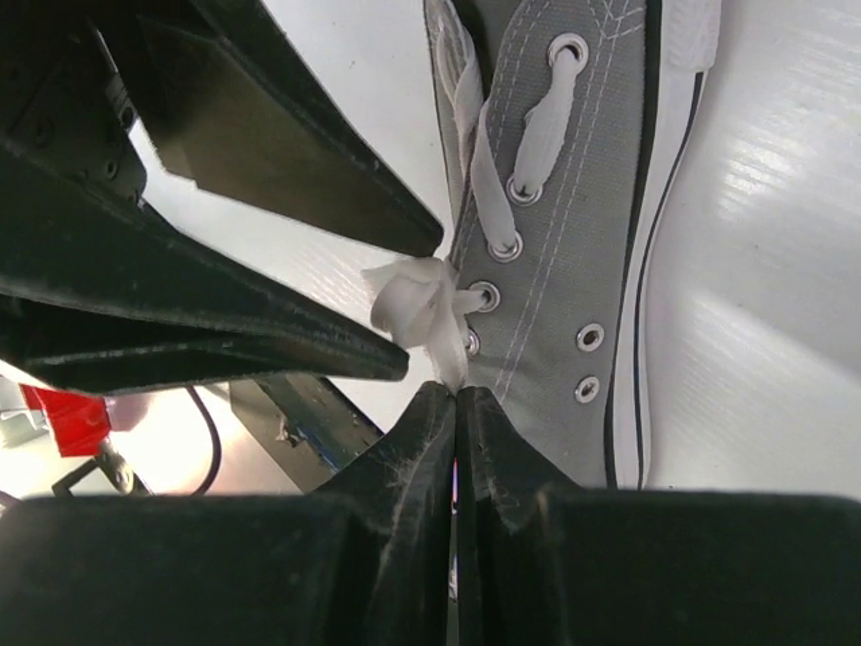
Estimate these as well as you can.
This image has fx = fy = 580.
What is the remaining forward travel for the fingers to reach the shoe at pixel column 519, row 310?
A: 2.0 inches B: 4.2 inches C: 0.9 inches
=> C
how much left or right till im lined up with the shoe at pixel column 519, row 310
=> 0.7 inches to the right.
